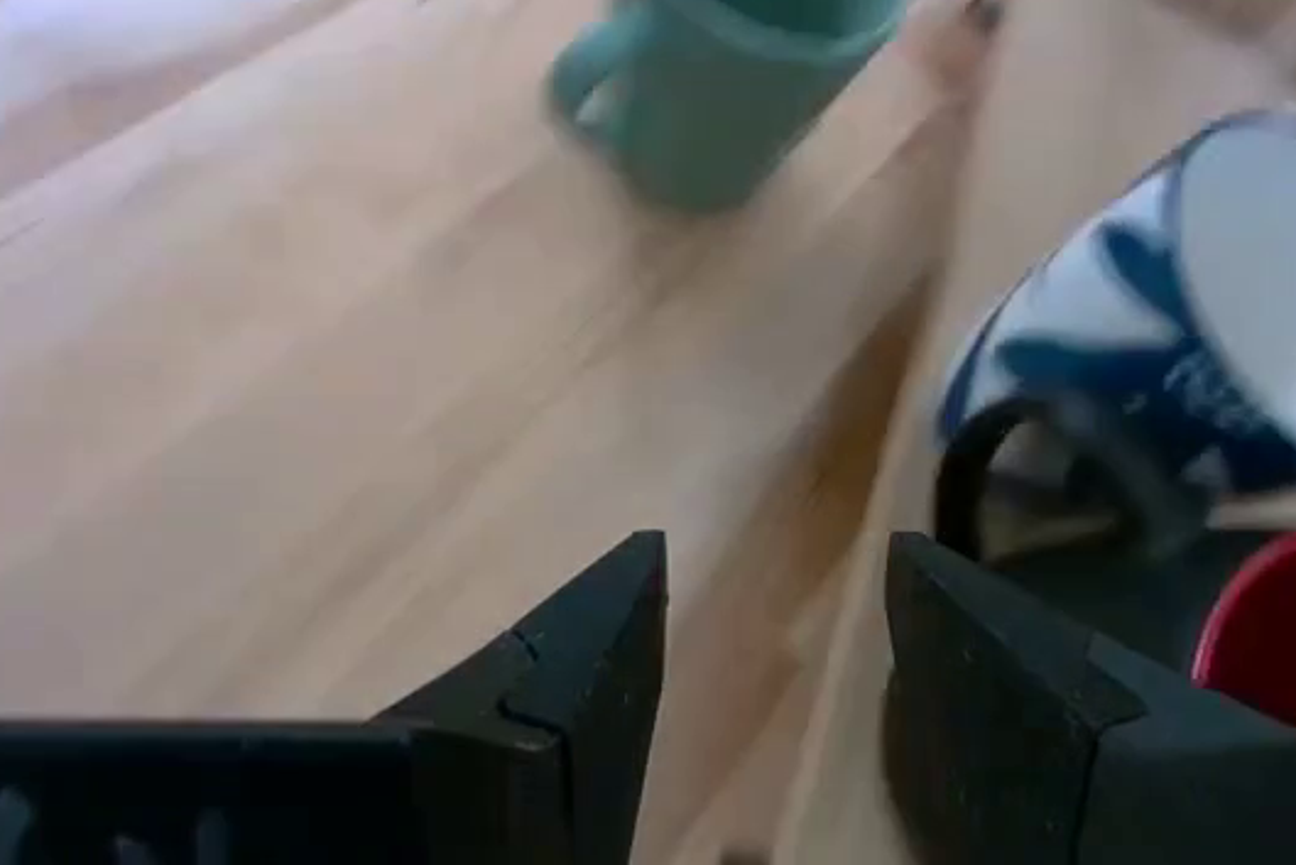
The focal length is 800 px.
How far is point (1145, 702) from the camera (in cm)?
6.2
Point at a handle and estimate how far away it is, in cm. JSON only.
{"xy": [1164, 506], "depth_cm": 17.8}
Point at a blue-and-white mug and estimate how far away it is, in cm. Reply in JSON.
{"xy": [1245, 305], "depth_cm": 16.7}
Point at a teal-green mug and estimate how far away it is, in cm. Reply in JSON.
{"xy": [723, 60], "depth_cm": 22.1}
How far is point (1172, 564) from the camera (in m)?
0.175
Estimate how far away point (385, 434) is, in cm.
24.9
